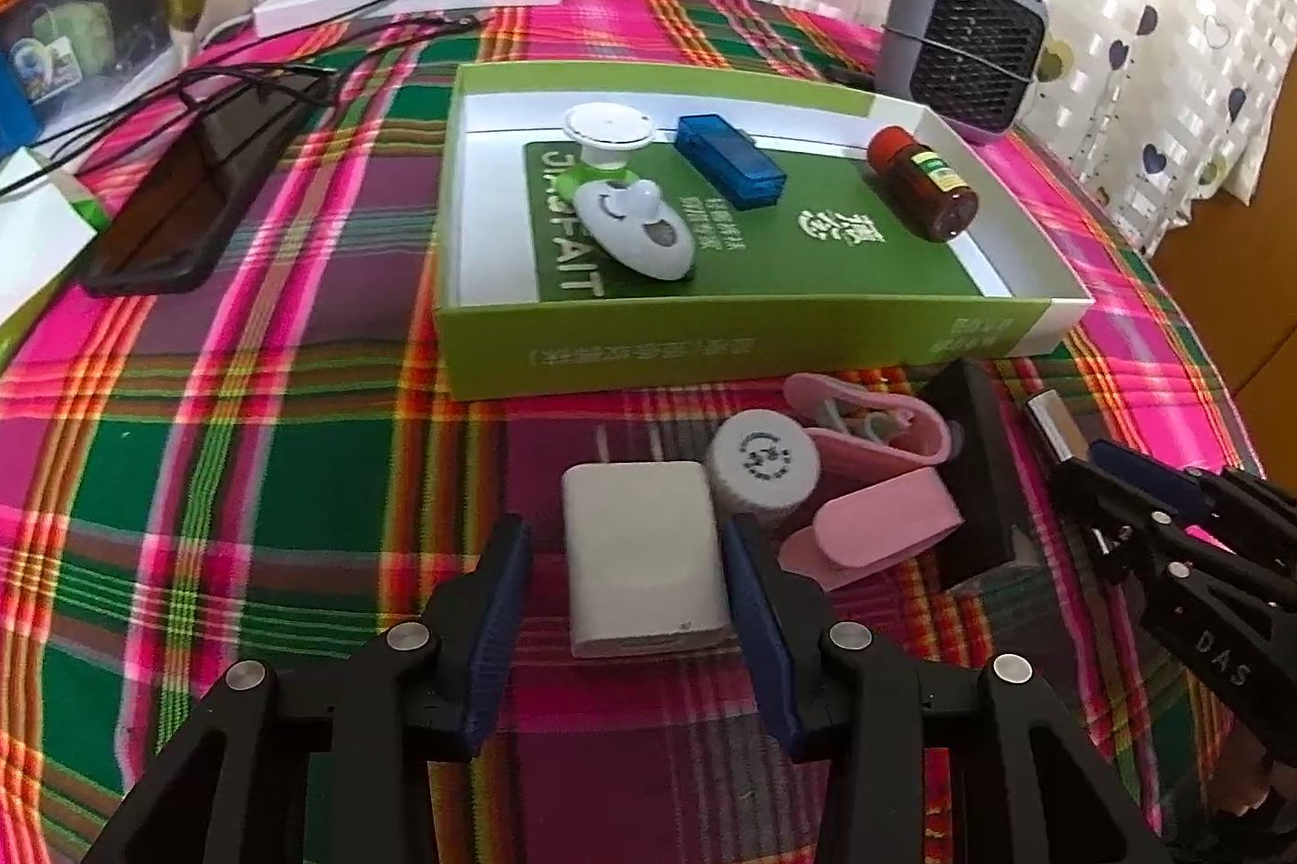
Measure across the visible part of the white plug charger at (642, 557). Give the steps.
Real size ≈ 3.1 cm
Edge pixels: (566, 562), (719, 554)
Apparent size = √((719 − 566)² + (562 − 554)²) = 153 px
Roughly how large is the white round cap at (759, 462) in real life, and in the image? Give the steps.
Real size ≈ 2.7 cm
Edge pixels: (730, 417), (792, 513)
Apparent size = √((792 − 730)² + (513 − 417)²) = 114 px
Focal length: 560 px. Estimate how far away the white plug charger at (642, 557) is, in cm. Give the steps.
Distance = focal length × real size / apparent size = 560 × 3.1 / 153 = 11.3 cm
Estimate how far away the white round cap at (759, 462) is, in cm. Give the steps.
Distance = focal length × real size / apparent size = 560 × 2.7 / 114 = 13.3 cm
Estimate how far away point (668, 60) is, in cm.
30.6
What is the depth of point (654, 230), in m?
0.165
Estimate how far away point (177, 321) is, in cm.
15.0
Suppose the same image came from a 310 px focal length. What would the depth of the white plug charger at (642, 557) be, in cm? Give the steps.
Distance = focal length × real size / apparent size = 310 × 3.1 / 153 = 6.3 cm
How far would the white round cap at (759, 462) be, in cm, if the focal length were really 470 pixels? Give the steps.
Distance = focal length × real size / apparent size = 470 × 2.7 / 114 = 11.1 cm
